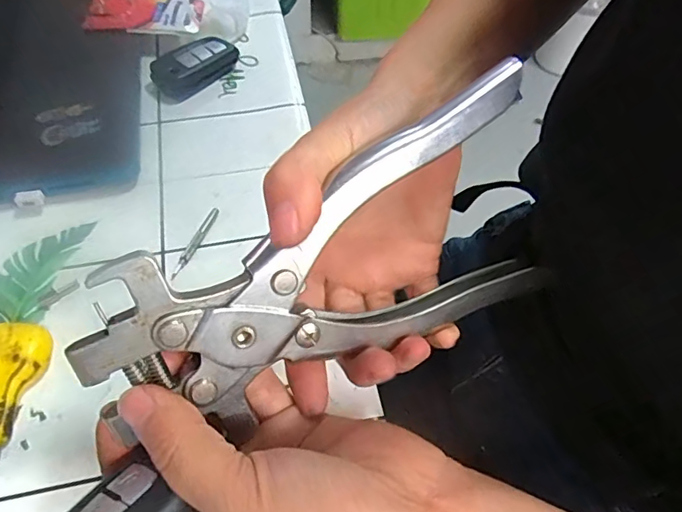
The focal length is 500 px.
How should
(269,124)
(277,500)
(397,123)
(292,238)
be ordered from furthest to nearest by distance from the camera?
(269,124)
(397,123)
(292,238)
(277,500)

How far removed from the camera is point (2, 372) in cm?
24.0

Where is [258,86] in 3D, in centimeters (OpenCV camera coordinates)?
(-6.3, -12.8, 38.1)

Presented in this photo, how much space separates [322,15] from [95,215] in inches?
51.28

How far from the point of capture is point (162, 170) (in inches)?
13.04

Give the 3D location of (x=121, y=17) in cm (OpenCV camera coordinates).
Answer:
(-17.1, -18.6, 39.3)

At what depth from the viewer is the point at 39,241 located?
298 mm

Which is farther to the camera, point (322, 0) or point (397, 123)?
point (322, 0)

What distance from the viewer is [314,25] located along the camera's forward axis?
1.43m

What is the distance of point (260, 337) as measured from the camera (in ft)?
0.58

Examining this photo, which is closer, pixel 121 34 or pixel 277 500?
pixel 277 500

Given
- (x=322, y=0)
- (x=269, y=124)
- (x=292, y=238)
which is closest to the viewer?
(x=292, y=238)

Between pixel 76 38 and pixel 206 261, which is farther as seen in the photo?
pixel 76 38

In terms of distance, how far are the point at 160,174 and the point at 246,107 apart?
0.08m

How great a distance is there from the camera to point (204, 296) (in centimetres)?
17.3

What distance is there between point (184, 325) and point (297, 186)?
0.06 meters

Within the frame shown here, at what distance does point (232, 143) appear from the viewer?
349 millimetres

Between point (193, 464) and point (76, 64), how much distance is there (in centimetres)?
34.3

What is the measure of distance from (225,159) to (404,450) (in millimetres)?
240

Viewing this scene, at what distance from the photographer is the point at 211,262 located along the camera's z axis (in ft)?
0.98

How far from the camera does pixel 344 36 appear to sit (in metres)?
1.44

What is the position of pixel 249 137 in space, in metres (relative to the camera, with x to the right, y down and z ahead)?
(-0.064, -0.084, 0.355)

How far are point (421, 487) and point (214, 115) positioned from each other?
11.59 inches
